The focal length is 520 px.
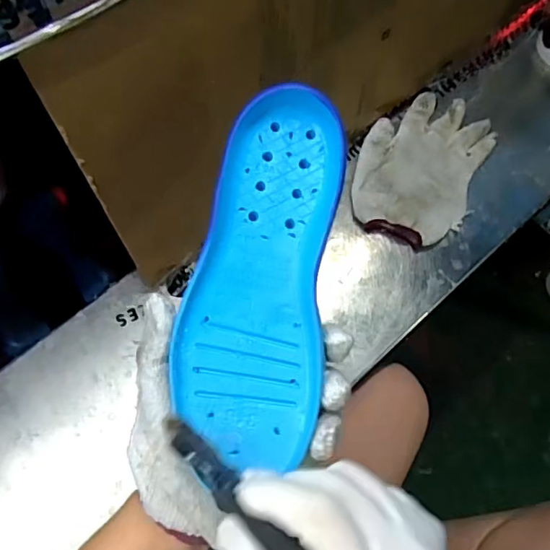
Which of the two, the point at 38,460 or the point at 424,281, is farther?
the point at 424,281

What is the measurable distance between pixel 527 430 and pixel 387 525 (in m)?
1.213

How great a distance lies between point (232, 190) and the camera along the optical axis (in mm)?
314

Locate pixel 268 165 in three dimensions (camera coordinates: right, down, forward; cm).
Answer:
(-0.4, -6.9, 32.5)

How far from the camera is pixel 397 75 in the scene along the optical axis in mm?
575

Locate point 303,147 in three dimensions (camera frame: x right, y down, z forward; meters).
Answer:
(0.018, -0.080, 0.328)

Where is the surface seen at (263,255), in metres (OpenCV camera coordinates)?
(-0.007, -0.012, 0.319)

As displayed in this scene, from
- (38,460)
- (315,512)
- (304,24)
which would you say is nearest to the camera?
(315,512)

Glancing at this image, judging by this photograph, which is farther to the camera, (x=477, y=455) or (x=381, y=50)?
(x=477, y=455)

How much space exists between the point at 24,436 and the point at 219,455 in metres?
0.310

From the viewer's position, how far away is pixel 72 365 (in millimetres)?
535

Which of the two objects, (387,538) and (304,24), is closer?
(387,538)

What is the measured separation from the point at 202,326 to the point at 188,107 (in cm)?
17.0

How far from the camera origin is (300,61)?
41.7cm

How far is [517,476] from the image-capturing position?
4.017ft

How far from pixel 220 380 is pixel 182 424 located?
0.034 m

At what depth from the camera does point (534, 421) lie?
4.162ft

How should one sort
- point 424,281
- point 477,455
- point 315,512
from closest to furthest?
point 315,512 → point 424,281 → point 477,455

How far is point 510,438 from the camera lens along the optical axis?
1.248 metres

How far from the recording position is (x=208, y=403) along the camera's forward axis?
30.8cm

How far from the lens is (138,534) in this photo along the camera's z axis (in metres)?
0.306

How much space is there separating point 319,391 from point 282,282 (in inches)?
2.71

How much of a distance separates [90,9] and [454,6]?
1.388 feet
